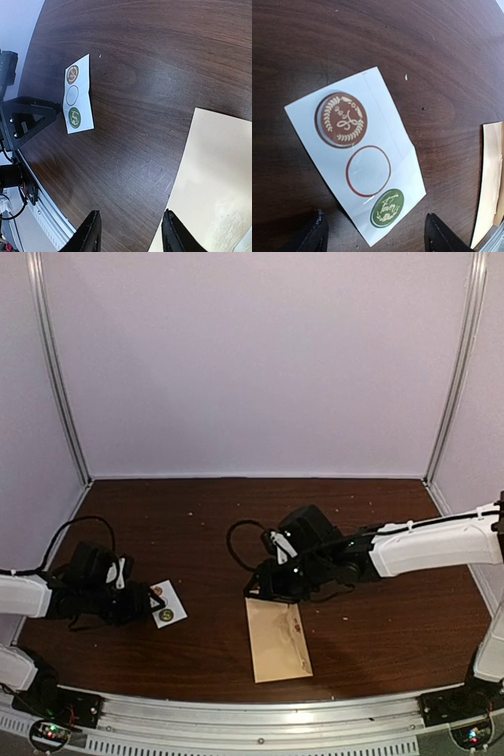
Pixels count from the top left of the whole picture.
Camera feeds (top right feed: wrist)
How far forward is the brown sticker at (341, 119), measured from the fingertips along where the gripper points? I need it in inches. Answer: Around 1.2in to go.
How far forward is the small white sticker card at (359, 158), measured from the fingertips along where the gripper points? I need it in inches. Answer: Around 1.1in to go.
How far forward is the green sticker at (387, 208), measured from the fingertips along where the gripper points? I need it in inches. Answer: Around 0.9in to go.
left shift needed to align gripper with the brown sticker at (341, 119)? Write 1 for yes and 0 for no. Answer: 1
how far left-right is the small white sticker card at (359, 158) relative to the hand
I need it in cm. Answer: Something like 1.0cm left.
